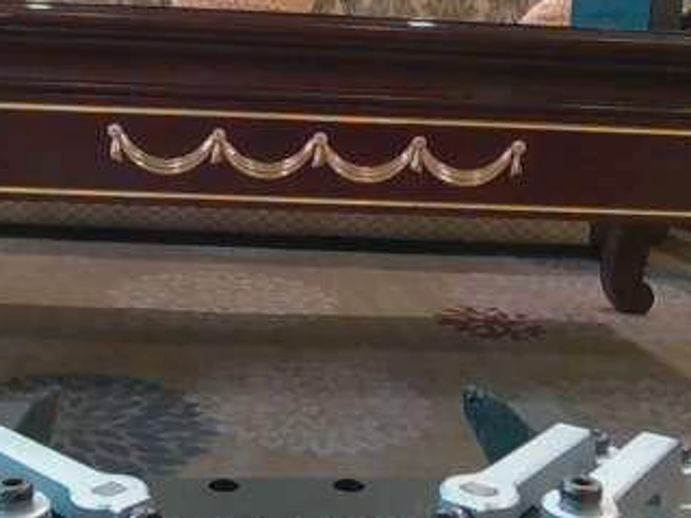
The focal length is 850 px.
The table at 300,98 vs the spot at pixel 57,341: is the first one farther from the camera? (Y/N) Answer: N
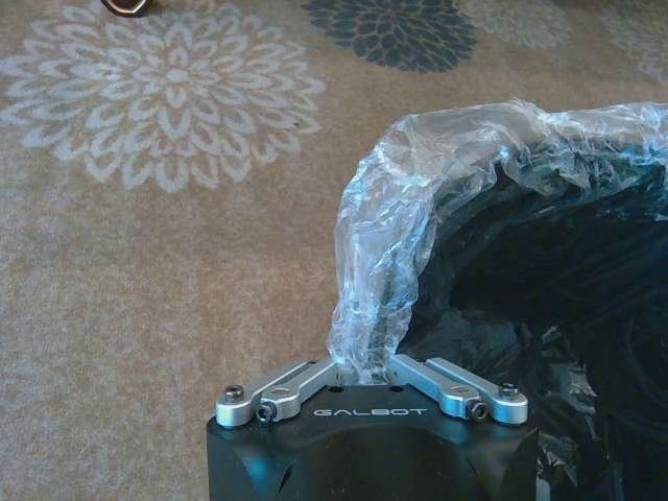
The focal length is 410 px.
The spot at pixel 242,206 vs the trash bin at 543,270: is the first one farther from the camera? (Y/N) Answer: Y
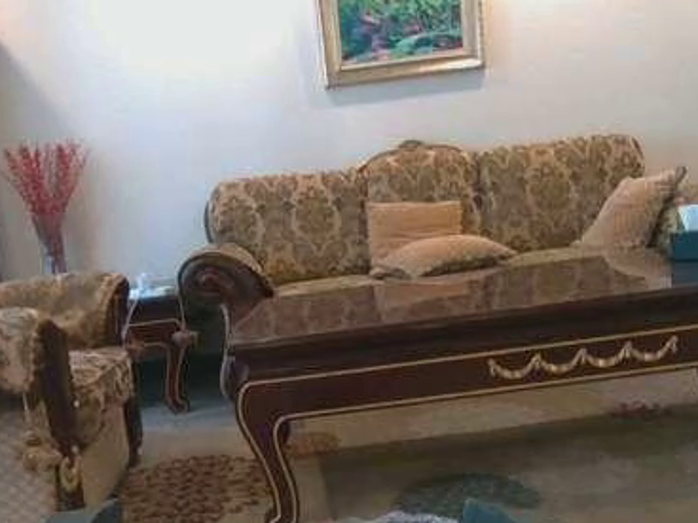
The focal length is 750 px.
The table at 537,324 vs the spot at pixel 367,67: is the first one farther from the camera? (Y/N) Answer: N
